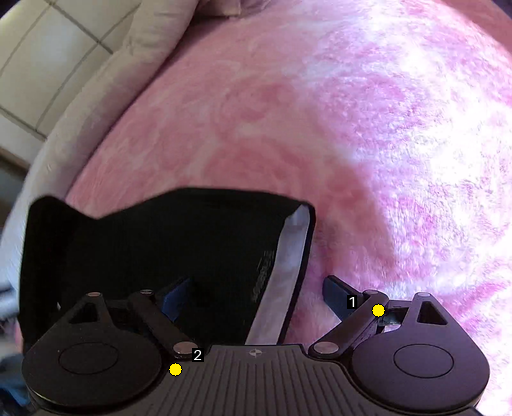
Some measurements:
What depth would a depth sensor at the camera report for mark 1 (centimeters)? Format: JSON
{"answer_cm": 7.7}

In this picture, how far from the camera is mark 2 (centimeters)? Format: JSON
{"answer_cm": 4.9}

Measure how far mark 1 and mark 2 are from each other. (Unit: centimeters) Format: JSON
{"answer_cm": 7.2}

